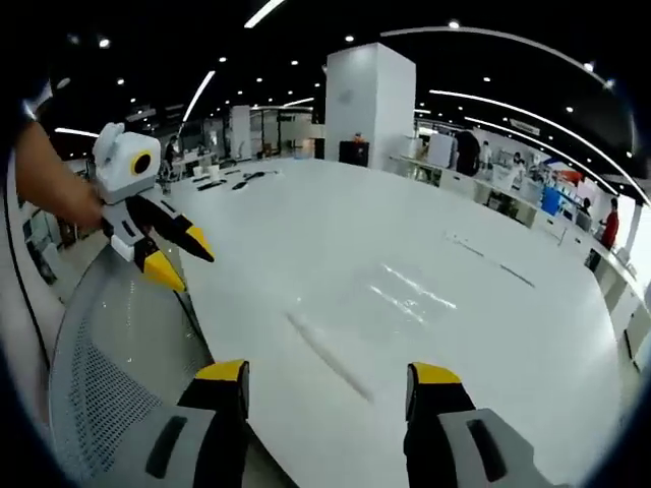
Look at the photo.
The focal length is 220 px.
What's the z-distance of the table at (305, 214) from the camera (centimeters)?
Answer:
Its depth is about 59.1 centimeters.
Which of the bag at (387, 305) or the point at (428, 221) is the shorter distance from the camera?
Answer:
The bag at (387, 305), I think.
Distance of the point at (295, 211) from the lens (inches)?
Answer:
It's 23.6 inches away.
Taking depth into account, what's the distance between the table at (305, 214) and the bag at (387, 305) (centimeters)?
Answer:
Close to 37.7 centimeters.
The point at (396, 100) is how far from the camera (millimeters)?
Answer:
The camera is 2229 millimeters from the point at (396, 100).
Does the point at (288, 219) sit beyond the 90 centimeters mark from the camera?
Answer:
no
